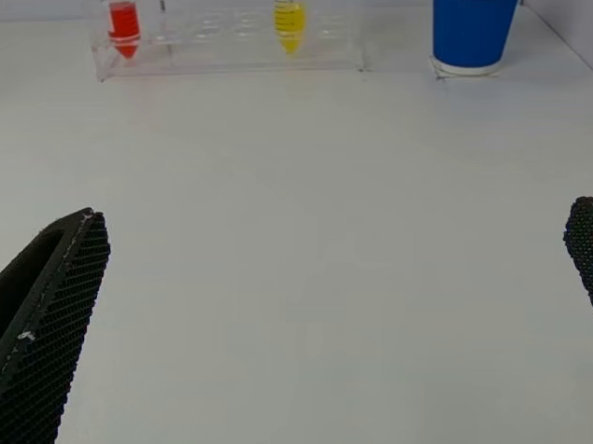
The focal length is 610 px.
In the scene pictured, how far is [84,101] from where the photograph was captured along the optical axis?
0.510 meters

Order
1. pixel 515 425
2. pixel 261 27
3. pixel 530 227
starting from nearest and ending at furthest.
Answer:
pixel 515 425 → pixel 530 227 → pixel 261 27

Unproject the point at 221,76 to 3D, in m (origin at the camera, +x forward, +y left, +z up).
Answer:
(0.543, 0.066, 0.129)

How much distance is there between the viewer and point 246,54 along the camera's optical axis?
551 millimetres

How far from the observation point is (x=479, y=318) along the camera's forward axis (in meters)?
0.296

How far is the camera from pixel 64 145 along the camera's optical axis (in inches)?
17.73

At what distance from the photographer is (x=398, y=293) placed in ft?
1.025

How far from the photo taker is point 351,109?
481mm

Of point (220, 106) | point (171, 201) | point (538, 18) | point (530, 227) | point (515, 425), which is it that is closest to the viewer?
point (515, 425)

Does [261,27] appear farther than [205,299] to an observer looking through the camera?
Yes

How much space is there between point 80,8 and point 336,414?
598 mm

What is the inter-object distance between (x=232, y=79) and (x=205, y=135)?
0.101 m

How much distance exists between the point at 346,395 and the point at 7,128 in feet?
1.184

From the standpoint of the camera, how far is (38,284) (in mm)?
99

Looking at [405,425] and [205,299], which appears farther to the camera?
[205,299]

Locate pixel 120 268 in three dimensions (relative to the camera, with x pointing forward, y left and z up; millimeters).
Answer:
(334, 98, -26)

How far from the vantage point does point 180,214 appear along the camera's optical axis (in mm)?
374

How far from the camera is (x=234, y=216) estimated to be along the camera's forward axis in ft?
1.217

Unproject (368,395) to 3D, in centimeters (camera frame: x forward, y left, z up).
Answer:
(26.0, -3.1, -7.5)

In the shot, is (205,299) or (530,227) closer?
(205,299)

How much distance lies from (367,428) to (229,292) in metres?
0.106

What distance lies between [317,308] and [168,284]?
3.19 inches

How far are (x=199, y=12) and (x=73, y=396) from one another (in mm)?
529
